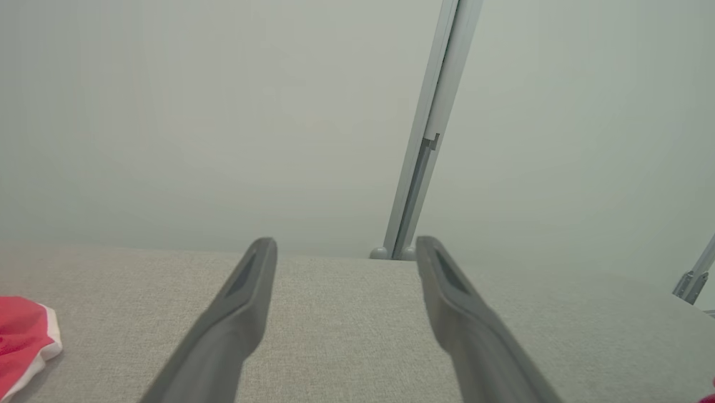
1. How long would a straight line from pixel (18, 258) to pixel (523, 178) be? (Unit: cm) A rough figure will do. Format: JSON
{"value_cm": 85}
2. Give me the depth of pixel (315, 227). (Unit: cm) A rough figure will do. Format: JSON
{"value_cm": 71}
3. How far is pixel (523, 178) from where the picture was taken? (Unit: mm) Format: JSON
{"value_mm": 786}
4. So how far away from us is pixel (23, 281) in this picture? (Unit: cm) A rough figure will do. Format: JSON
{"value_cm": 30}
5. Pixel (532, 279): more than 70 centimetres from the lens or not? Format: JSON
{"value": false}
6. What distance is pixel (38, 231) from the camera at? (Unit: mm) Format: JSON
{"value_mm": 580}
